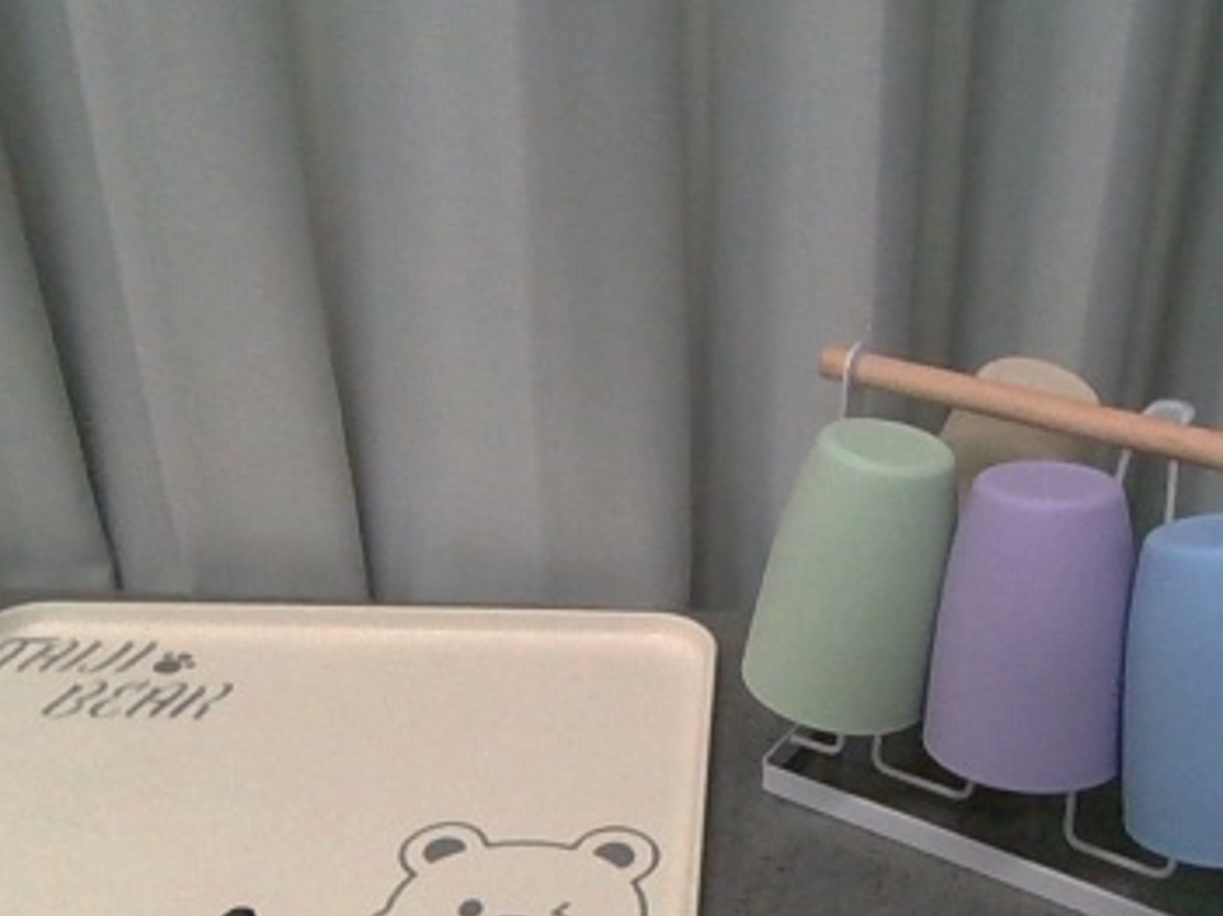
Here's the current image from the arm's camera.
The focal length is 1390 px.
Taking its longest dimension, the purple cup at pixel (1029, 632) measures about 12 cm.
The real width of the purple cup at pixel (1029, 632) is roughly 6 cm.
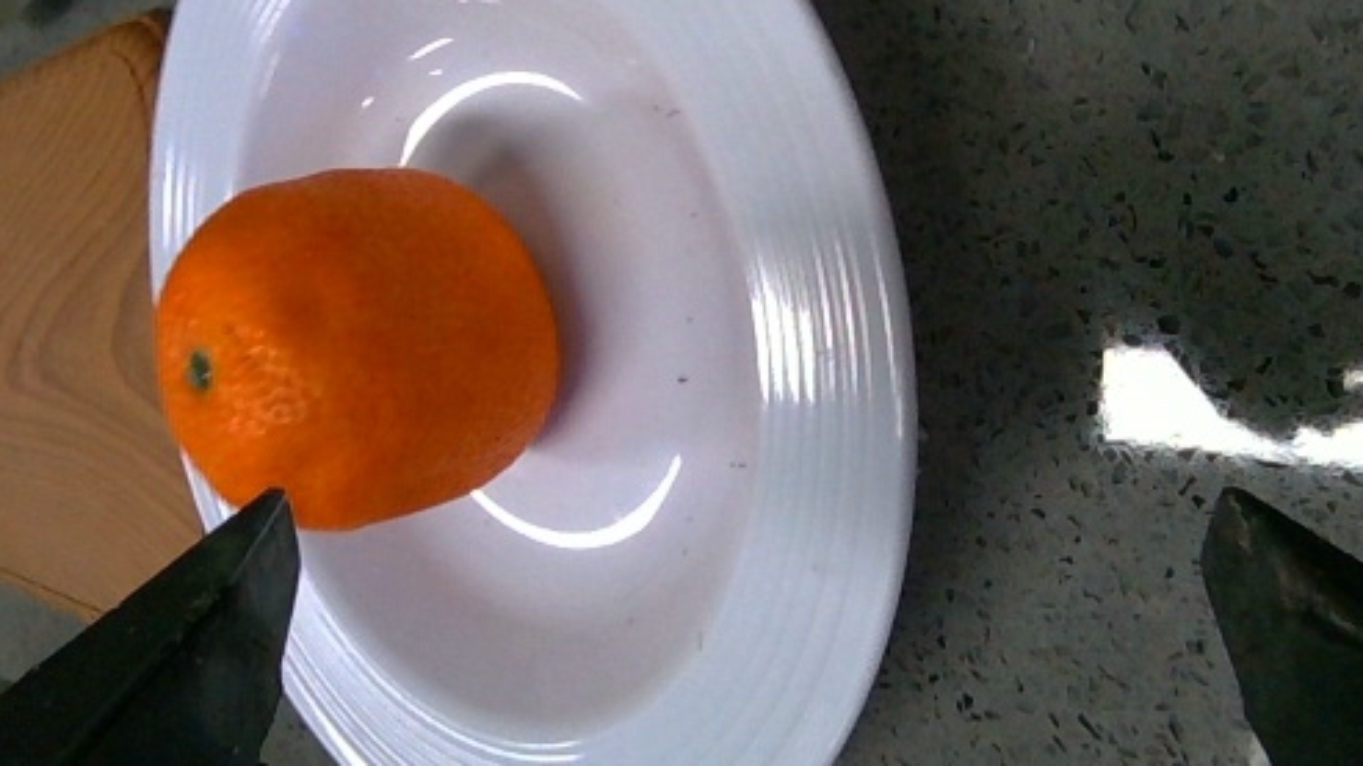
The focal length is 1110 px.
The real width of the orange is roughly 8 cm.
